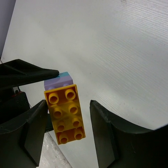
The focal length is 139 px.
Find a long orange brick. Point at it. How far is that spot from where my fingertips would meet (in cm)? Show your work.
Where the fingertips would meet: pixel (68, 102), depth: about 14.9 cm
Long orange brick: pixel (64, 114), depth: about 14.0 cm
Forward = object depth - fingertip depth = 14.0 - 14.9 = -0.9 cm
Right of the fingertips: about -0.4 cm
Down from the fingertips: about 1.0 cm
Straight-line distance = sqrt(forward^2 + right^2 + down^2) = sqrt((-0.9)^2 + (-0.4)^2 + 1.0^2) = 1.4 cm
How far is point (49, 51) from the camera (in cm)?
46.0
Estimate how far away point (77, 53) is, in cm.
37.9
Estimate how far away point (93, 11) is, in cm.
34.1
